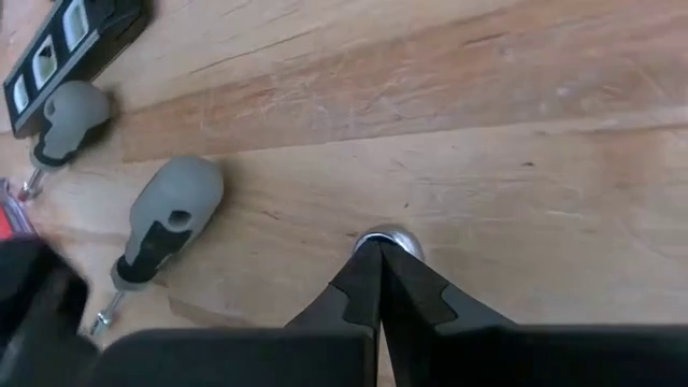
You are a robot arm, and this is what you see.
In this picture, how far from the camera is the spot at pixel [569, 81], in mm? 77 millimetres
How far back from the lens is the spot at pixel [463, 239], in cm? 9.3 centimetres
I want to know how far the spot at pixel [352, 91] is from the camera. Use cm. 10.5 centimetres
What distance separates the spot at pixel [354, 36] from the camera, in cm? 10.3 centimetres
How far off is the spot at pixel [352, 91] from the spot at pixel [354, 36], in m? 0.016 metres
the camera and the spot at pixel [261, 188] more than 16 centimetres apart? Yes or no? no
